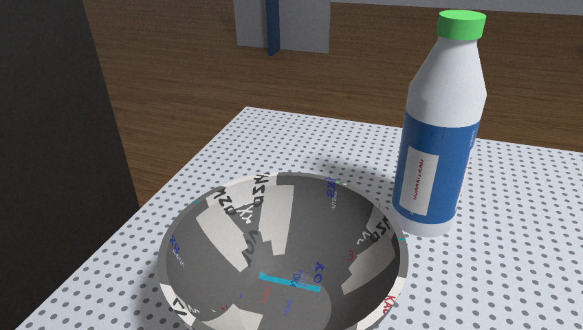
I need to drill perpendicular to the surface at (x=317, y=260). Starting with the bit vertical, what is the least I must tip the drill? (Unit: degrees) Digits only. 48
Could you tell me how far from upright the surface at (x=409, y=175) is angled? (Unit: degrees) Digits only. 0
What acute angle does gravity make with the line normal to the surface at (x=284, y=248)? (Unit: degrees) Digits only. 49
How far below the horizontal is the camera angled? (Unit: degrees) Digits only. 33
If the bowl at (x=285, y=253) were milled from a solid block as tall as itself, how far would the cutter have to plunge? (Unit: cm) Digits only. 6.2
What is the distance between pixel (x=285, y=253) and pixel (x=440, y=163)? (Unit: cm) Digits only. 13.6
